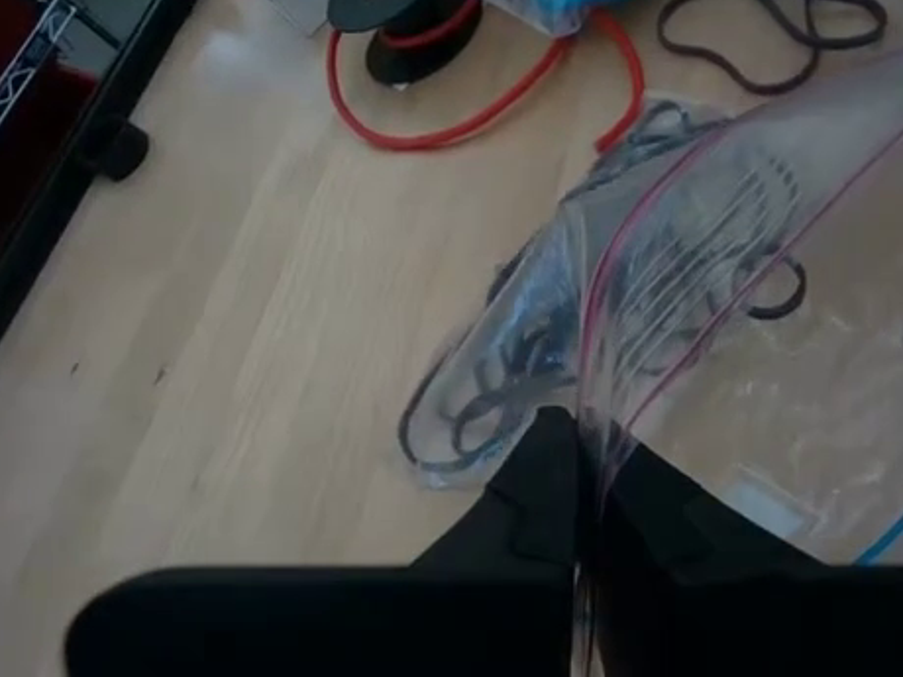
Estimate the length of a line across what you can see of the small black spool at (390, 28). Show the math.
True size ≈ 6.5 cm
Opposite edges: (336, 28), (476, 28)
Size in the image = 476 - 336 = 140 px
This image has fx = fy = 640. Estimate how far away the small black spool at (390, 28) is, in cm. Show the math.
Distance = focal length * true size / size in the image = 640 * 6.5 / 140 = 29.7 cm
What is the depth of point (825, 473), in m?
0.160
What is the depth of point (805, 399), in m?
0.169
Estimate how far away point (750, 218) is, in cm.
19.4
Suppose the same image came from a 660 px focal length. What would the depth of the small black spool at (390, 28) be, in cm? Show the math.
Distance = focal length * true size / size in the image = 660 * 6.5 / 140 = 30.6 cm
